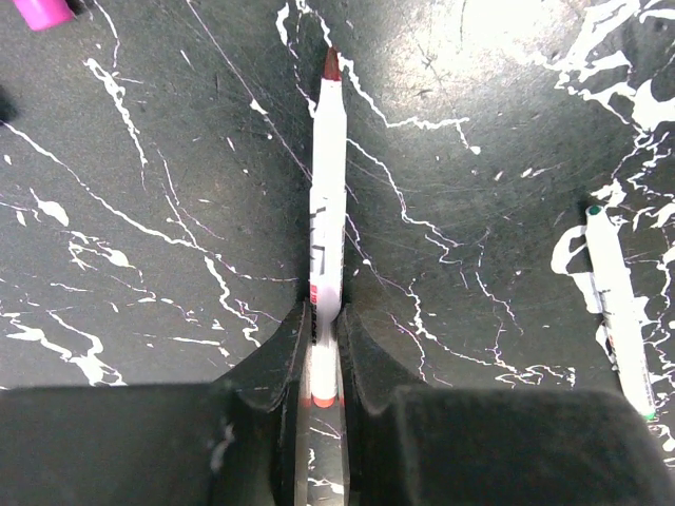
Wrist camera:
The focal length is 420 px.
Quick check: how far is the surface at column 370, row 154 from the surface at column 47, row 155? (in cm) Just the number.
8.7
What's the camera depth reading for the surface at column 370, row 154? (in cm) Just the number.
11.2
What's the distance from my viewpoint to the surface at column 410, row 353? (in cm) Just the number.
16.6
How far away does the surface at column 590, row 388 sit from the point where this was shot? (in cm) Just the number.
18.6
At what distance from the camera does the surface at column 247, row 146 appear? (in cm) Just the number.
11.0
